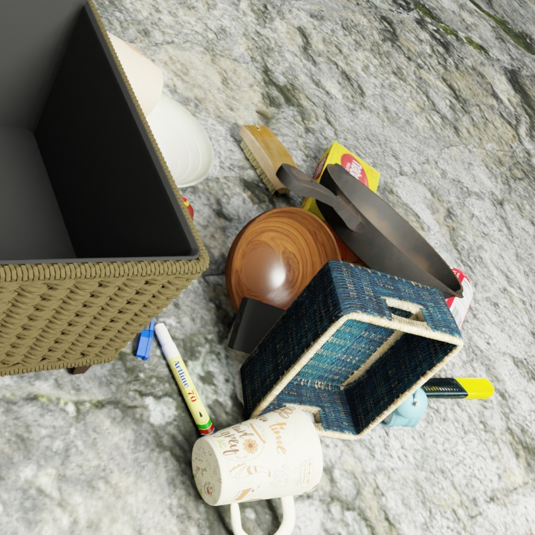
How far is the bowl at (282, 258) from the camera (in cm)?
78.1
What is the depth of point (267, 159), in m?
0.945
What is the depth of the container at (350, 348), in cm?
67.8
